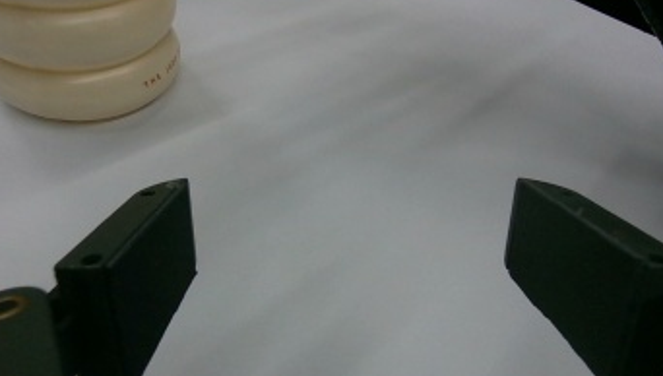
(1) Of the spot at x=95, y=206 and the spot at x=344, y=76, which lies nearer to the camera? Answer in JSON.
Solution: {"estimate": "spot at x=95, y=206"}
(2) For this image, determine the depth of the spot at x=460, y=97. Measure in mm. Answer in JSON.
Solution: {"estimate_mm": 308}
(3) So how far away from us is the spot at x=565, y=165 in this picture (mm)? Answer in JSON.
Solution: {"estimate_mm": 280}
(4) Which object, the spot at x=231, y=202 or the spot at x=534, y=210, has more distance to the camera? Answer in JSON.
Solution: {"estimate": "spot at x=231, y=202"}
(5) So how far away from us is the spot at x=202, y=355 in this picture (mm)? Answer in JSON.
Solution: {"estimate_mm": 158}
